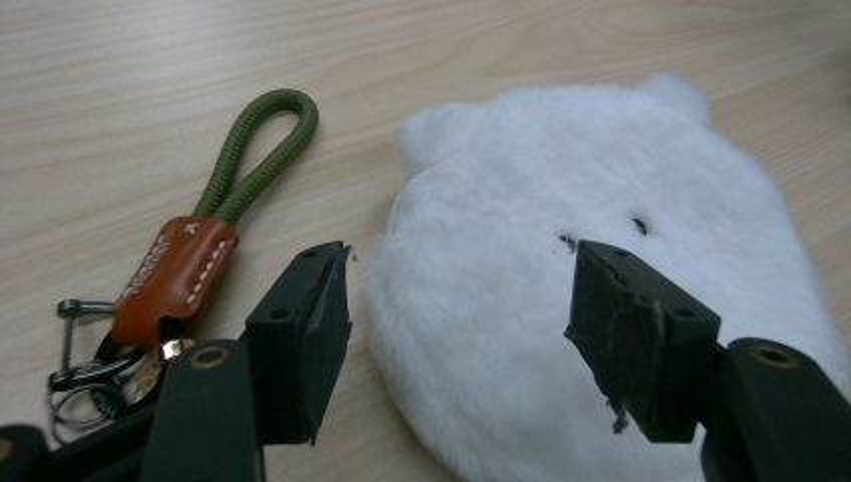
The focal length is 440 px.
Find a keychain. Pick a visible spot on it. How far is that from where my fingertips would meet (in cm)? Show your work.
Where the fingertips would meet: at (462, 270), depth ≈ 11.4 cm
Keychain: at (163, 296), depth ≈ 11.2 cm
Forward = object depth − fingertip depth = 11.2 − 11.4 = -0.2 cm
Right of the fingertips ≈ -7.7 cm
Down from the fingertips ≈ 0.7 cm
Straight-line distance = √(forward² + right² + down²) = √((-0.2)² + (-7.7)² + 0.7²) = 7.7 cm
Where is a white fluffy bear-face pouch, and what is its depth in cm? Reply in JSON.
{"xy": [550, 165], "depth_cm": 15.2}
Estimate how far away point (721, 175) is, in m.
0.159
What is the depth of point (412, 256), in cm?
13.2
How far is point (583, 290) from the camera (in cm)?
9.3
